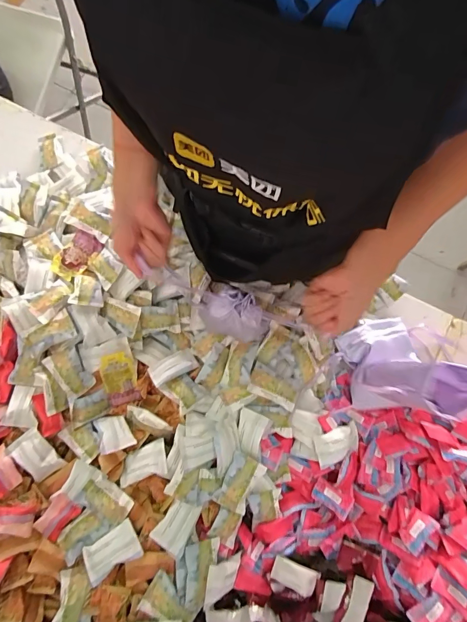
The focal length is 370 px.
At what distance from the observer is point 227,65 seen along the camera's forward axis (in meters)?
0.209

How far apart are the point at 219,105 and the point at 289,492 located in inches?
21.34

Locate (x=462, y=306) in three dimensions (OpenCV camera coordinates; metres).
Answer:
(0.915, -0.017, 1.489)

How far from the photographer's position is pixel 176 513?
514mm

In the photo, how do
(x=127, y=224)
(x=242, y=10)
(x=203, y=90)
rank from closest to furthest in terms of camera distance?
(x=242, y=10), (x=203, y=90), (x=127, y=224)

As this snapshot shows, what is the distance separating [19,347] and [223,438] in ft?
1.134

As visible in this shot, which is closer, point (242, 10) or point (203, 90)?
point (242, 10)

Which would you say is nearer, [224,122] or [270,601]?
[224,122]

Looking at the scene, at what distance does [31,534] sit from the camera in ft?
1.734

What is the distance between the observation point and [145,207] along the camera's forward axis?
0.462 m

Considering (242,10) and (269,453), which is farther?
(269,453)

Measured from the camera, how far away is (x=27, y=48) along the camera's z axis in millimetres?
1096

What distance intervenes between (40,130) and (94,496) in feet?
2.202

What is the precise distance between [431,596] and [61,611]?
49.2cm

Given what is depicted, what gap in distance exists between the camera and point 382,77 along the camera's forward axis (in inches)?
7.33

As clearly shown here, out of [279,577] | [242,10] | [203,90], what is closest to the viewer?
[242,10]

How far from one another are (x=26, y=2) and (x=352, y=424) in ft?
7.568

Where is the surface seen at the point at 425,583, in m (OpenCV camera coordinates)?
(0.265, 0.376, 0.513)

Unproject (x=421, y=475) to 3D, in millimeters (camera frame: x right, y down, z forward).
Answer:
(287, 252, 568)

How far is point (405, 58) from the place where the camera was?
176 mm

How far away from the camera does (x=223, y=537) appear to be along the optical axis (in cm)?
52.2

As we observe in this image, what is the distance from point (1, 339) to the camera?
1.871 feet

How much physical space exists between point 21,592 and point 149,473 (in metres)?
0.231
